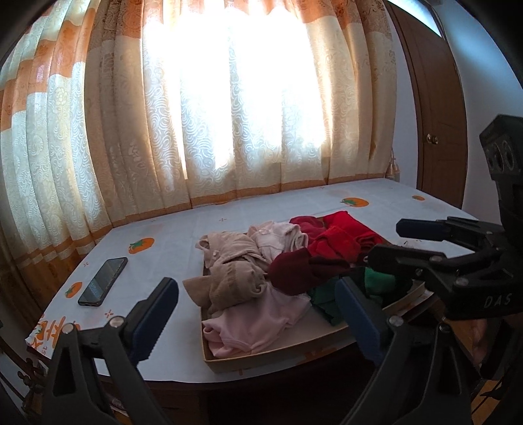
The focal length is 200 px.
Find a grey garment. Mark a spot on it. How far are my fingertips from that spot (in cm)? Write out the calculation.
Where the fingertips would meet: pixel (256, 276), depth ≈ 13.1 cm
Grey garment: pixel (231, 283), depth ≈ 20.6 cm
Ahead = object depth - fingertip depth = 20.6 - 13.1 = 7.5 cm
Right of the fingertips ≈ -2.6 cm
Down from the fingertips ≈ 2.9 cm
Distance = √(ahead² + right² + down²) = √(7.5² + (-2.6)² + 2.9²) = 8.5 cm
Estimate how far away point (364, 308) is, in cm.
7.1
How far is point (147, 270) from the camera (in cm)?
35.8
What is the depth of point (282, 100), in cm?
55.1
